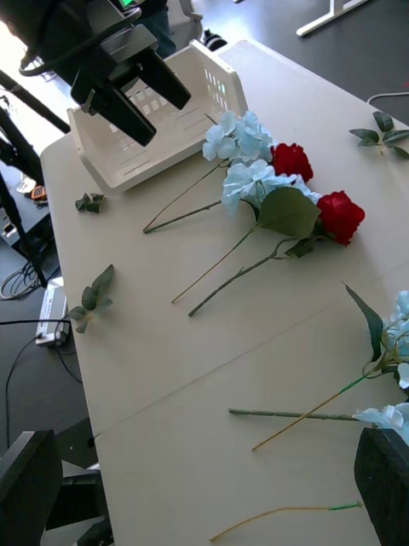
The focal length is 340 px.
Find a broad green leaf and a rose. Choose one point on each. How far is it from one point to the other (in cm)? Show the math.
Broad green leaf: at (285, 211), depth ≈ 49.9 cm
Rose: at (338, 215), depth ≈ 48.7 cm
Gap across the image ≈ 7.5 cm
Depth gap = 49.9 - 48.7 = 1.2 cm
Distance = sqrt(gap across the image^2 + depth gap^2) = sqrt(7.5^2 + 1.2^2) = 7.6 cm
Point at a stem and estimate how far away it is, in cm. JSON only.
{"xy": [273, 254], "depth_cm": 54.6}
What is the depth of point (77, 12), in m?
0.318
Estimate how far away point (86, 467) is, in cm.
120.1
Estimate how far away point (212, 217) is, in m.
0.641
